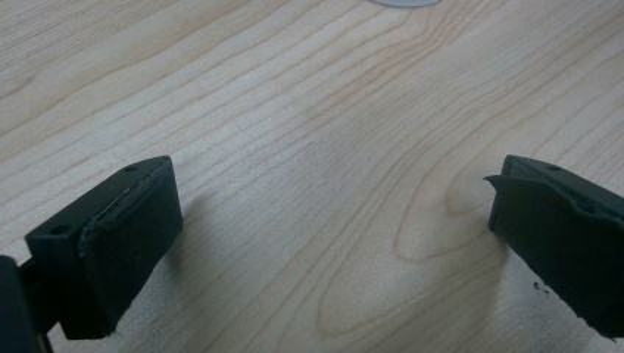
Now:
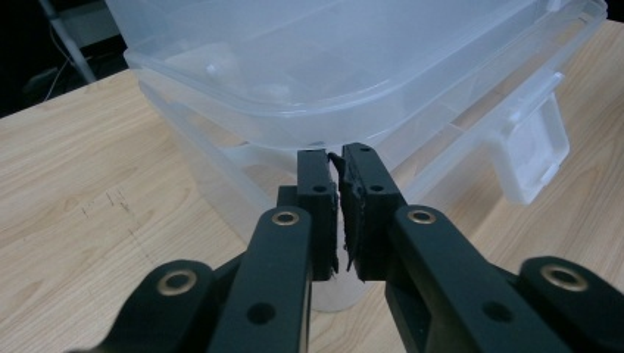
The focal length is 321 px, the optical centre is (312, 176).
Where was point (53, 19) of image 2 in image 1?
out of view
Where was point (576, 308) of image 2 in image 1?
on the gripper
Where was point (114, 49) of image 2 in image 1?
out of view
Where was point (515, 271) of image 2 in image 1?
out of view
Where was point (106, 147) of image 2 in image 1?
out of view
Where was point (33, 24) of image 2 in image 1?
out of view
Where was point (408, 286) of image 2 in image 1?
on the gripper
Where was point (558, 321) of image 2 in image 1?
on the gripper
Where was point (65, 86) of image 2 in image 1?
out of view
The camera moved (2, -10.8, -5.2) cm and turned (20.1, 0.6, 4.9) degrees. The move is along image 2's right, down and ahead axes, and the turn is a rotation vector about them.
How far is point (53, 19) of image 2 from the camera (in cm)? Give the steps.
Same point in image 1: out of view, so can't triangulate
Estimated depth ~ 122.0 cm
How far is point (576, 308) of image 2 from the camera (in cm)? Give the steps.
Same point in image 1: it moves with the camera, so can't triangulate
Estimated depth ~ 5.3 cm
